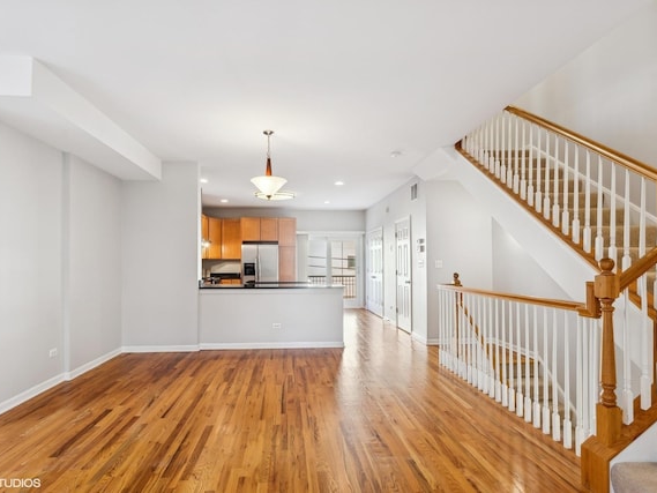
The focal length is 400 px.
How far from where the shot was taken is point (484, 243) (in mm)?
6359

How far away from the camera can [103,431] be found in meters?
2.98

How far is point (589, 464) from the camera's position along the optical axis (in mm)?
2312

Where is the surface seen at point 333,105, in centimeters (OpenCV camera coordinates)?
(4, -133, 378)

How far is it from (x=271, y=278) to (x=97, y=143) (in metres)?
5.82

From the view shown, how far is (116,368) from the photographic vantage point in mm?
4741

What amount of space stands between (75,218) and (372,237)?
22.6 feet

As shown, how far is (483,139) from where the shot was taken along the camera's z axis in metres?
4.79

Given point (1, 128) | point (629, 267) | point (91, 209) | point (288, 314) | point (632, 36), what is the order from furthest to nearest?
point (288, 314) → point (91, 209) → point (632, 36) → point (1, 128) → point (629, 267)

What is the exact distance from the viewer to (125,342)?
557 cm

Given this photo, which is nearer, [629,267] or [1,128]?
[629,267]

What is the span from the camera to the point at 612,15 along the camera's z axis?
8.13ft

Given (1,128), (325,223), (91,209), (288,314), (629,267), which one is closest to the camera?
(629,267)

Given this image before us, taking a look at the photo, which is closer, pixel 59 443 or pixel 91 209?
pixel 59 443

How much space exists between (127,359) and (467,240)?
17.0 ft

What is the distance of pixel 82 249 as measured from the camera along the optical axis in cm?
458

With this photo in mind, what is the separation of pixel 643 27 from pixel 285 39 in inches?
142

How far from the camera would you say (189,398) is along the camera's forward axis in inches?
146

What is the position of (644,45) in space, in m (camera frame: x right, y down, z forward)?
(3.00, -1.91, 3.91)

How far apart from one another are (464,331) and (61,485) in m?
3.87

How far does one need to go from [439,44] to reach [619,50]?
2.74 metres

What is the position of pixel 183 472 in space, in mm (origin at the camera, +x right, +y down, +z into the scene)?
(-879, 1367, 2392)

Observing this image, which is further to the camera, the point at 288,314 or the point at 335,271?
the point at 335,271
